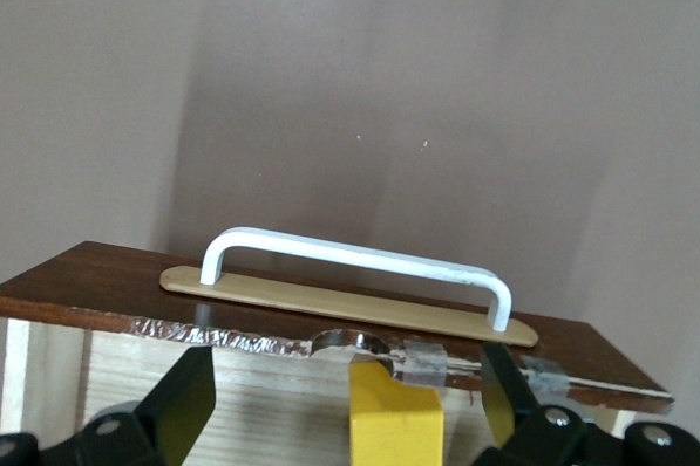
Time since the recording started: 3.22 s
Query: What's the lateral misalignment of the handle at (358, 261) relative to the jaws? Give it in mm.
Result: The left/right displacement of the handle at (358, 261) relative to the tool tip is 1 millimetre right.
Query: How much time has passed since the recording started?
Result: 3.22 s
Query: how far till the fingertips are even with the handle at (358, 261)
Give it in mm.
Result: Along where the gripper points, the separation between its tips and the handle at (358, 261) is 73 millimetres.
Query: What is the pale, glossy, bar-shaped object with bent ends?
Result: A handle
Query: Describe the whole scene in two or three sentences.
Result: A wooden box-like piece with a dark brown top stands in front of a plain greyish wall, with a pale handle mounted on a light tan strip on its top. The front edge looks worn and has pieces of clear tape on it. Black gripper parts reach in from the bottom corners, with a yellow block between them.
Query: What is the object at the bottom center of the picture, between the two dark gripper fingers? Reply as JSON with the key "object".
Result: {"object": "yellow block"}
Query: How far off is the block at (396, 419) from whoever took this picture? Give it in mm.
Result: From the viewpoint of this photo, the block at (396, 419) is 231 millimetres away.
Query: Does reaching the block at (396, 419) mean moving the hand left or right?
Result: Relative to the end effector, the block at (396, 419) falls on the right.
